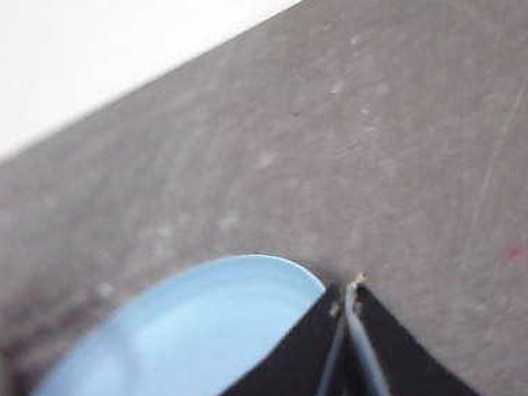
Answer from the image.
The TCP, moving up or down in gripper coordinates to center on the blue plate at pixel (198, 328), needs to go 0.134 metres down.
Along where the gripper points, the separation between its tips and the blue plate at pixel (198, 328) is 0.184 metres.
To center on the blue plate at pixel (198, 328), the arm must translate left.
